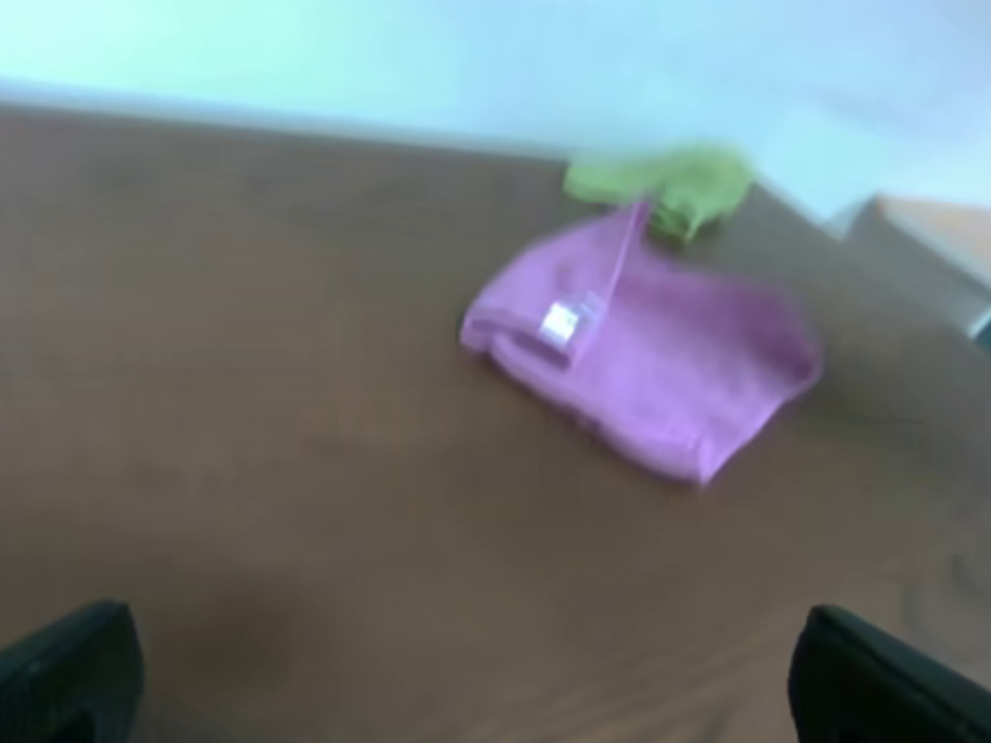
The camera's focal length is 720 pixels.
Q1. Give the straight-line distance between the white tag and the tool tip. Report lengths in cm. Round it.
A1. 37 centimetres

